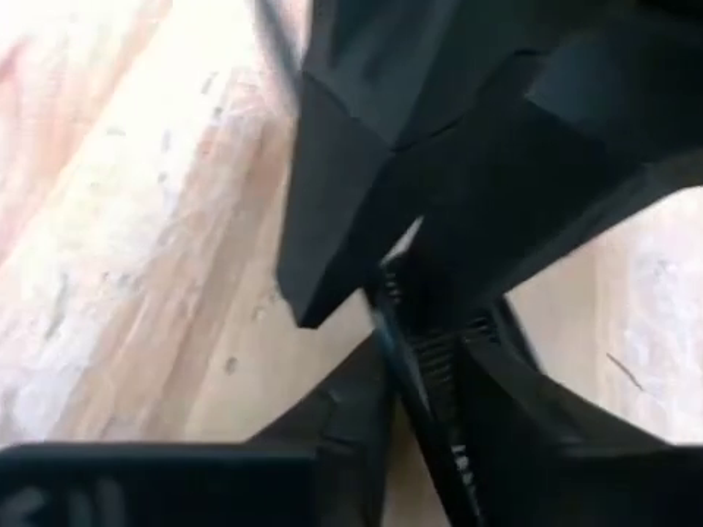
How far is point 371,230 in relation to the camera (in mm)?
67

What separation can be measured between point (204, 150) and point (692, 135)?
0.315ft

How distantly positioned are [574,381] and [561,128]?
70mm

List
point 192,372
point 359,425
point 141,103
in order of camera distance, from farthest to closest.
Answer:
point 141,103 → point 192,372 → point 359,425

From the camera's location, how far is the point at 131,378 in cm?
9.1

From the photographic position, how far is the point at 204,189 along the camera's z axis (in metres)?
0.11

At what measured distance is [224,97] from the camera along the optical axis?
12.0 centimetres

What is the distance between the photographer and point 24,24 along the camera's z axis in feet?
0.38

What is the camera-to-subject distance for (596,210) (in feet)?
0.23

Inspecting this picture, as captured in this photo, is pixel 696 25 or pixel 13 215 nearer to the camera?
pixel 696 25

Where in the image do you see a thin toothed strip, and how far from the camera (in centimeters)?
(419, 374), 9.8 centimeters

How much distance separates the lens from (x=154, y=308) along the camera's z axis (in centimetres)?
9.6

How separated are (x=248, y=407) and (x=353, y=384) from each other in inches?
1.11

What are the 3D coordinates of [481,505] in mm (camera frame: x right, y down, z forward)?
(24, 45, 86)

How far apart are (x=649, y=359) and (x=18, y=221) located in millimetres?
151

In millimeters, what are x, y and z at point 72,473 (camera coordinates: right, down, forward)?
(-21, 16, 36)

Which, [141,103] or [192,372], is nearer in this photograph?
[192,372]

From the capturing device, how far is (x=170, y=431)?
0.09 meters
